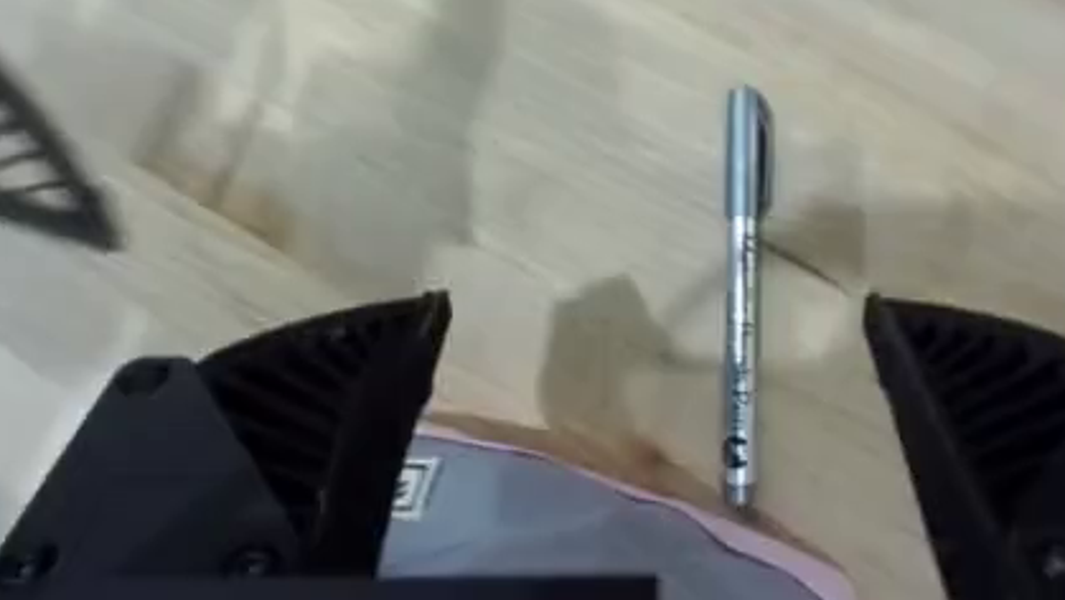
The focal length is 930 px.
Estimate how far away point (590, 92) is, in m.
0.34
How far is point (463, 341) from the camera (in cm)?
34.0
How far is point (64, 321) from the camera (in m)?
0.37
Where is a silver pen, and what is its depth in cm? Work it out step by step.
Location: (743, 286)
Endpoints: (744, 507), (749, 87)
Size in pixels = sqrt((749 - 744)**2 + (507 - 87)**2) = 420 px
Physical size ~ 14.2 cm
Depth = focal length * physical size / size in pixels = 930 * 14.2 / 420 = 31.4 cm
